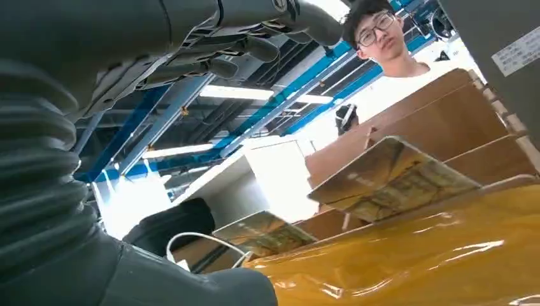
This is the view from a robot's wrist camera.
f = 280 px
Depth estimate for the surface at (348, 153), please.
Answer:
Its depth is about 297 mm.
